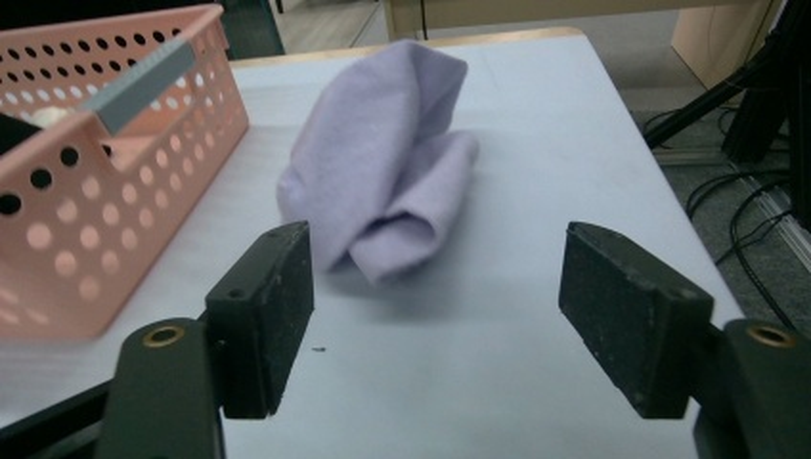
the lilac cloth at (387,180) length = 0.128 metres
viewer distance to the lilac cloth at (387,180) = 0.176 metres
